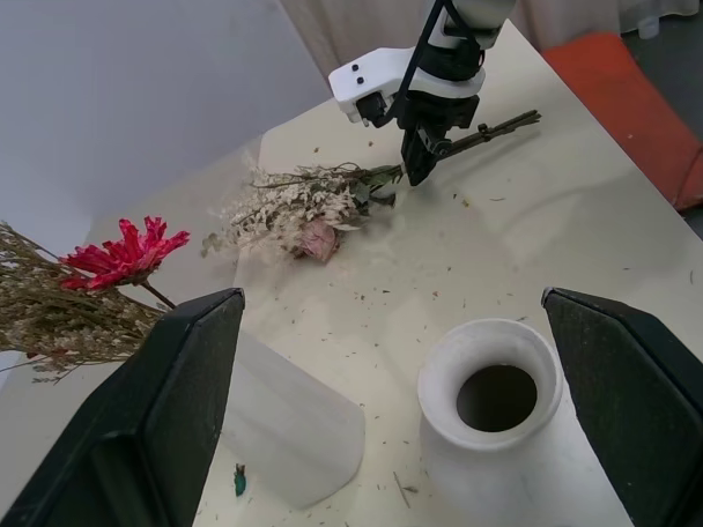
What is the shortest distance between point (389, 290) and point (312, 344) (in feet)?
0.273

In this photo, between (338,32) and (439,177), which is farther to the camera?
(338,32)

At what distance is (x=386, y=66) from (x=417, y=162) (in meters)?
0.096

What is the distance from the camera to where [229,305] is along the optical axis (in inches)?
3.69

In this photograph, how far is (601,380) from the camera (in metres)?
0.081

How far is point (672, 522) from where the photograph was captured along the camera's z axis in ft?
0.209

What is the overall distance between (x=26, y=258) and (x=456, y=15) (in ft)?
1.033

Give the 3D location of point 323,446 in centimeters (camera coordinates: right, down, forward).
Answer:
(-1.8, 11.7, 28.9)

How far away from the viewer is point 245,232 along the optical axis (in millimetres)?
502

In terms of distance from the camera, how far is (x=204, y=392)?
78 millimetres

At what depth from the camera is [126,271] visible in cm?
21.0

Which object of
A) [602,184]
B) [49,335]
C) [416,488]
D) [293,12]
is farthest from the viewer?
[293,12]

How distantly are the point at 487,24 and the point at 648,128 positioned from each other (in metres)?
0.756

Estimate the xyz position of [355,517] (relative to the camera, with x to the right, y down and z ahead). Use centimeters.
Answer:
(0.3, 15.9, 28.0)

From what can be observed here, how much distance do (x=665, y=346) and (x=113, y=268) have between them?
0.211 metres

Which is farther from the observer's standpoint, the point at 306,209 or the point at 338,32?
the point at 338,32

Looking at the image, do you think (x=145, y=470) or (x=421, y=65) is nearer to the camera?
(x=145, y=470)

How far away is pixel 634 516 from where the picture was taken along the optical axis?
0.072 meters

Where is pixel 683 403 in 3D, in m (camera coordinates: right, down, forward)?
(0.045, 0.019, 0.061)

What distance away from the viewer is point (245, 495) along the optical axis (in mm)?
318

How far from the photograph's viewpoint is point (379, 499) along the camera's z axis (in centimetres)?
28.2

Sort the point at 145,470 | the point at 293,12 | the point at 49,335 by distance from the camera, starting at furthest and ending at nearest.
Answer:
the point at 293,12 → the point at 49,335 → the point at 145,470

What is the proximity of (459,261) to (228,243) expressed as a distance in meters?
0.307
